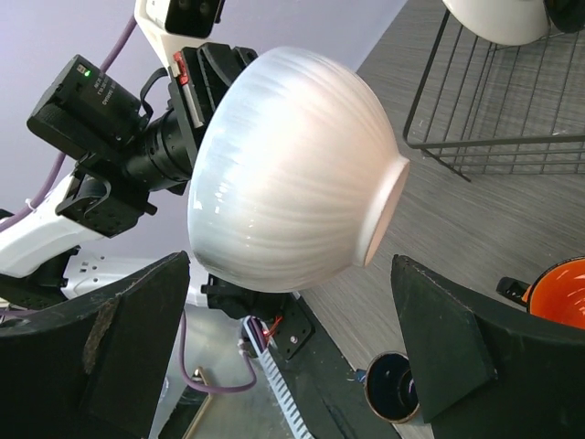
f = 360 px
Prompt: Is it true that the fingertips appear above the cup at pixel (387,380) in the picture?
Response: Yes.

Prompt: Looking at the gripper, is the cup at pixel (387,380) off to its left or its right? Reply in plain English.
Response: Compared with the jaws, the cup at pixel (387,380) is off to the right.

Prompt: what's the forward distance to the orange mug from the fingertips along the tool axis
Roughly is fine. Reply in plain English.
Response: Moving straight along its axis, the tool tip reaches the level of the orange mug after 58 mm.

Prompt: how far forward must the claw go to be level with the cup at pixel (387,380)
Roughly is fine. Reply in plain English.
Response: Along the tool axis, the cup at pixel (387,380) sits beyond the tool tip by 28 mm.

